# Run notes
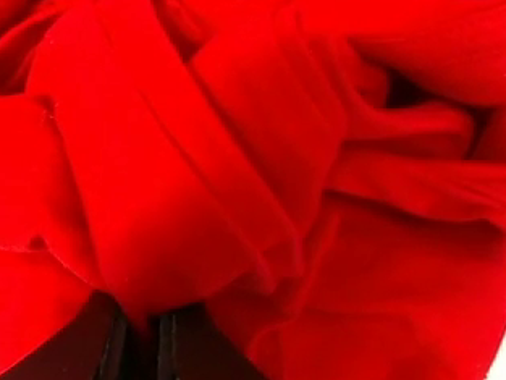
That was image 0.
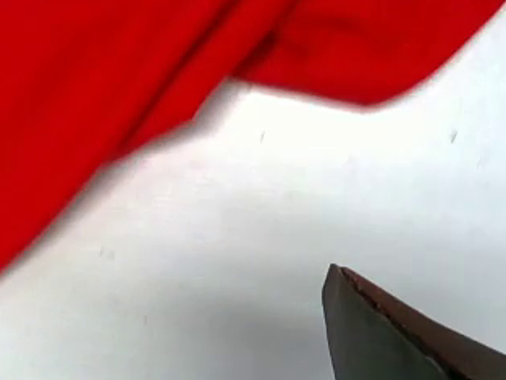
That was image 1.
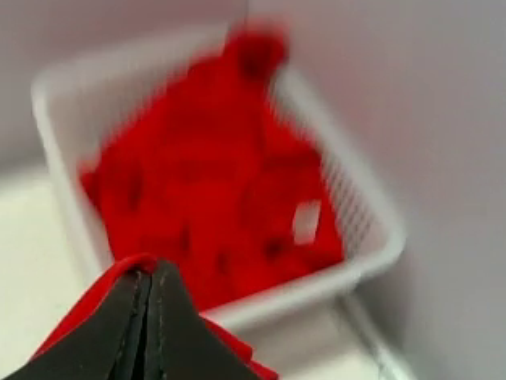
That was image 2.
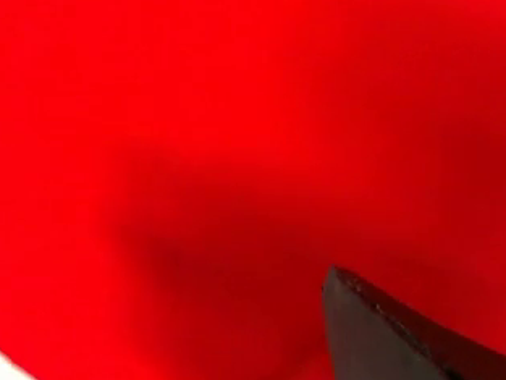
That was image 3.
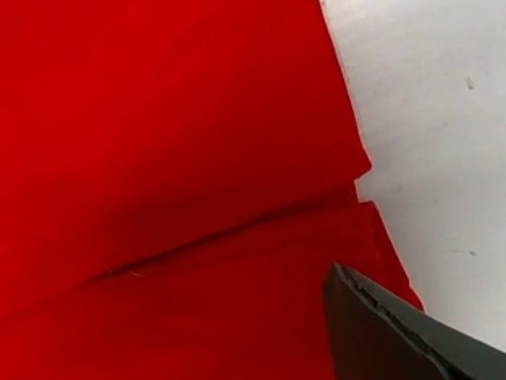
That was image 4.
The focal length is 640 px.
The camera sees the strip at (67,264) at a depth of 222 mm.
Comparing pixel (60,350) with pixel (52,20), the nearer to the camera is pixel (52,20).
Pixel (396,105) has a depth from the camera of 216 mm.
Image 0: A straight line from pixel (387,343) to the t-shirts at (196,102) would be 67 mm long.
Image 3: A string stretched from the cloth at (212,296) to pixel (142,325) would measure 33 mm.
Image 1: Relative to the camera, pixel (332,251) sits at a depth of 293 mm.
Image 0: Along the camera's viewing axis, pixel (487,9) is 131 mm out.
